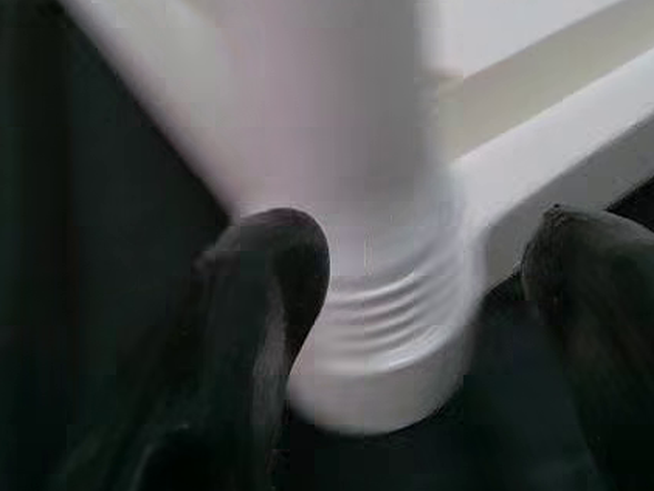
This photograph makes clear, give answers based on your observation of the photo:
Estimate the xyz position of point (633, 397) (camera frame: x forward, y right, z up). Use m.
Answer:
(0.067, 0.033, -0.017)

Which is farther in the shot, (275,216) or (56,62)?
(56,62)

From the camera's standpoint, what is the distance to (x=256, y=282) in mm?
73

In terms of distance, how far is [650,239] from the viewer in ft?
0.246

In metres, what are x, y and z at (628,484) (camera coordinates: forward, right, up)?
(0.069, 0.034, -0.027)

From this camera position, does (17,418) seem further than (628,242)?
Yes

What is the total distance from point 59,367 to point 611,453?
0.146 m

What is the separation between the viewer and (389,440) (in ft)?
0.467

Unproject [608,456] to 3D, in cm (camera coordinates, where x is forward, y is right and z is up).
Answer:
(7.3, 3.3, -2.5)

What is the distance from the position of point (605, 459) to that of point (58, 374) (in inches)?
5.66

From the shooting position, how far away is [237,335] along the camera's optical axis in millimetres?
66

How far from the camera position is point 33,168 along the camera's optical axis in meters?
0.241

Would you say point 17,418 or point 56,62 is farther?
point 56,62

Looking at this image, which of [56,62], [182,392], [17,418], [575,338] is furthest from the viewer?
[56,62]

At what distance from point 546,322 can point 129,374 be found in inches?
2.38

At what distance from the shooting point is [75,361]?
0.577ft

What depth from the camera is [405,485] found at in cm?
13.9

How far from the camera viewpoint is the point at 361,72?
94mm

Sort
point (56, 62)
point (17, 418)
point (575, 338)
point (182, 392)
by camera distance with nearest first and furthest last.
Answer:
point (182, 392)
point (575, 338)
point (17, 418)
point (56, 62)

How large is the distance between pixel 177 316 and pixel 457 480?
93 millimetres

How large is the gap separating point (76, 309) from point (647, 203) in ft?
0.558

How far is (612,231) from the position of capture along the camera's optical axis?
7.9cm
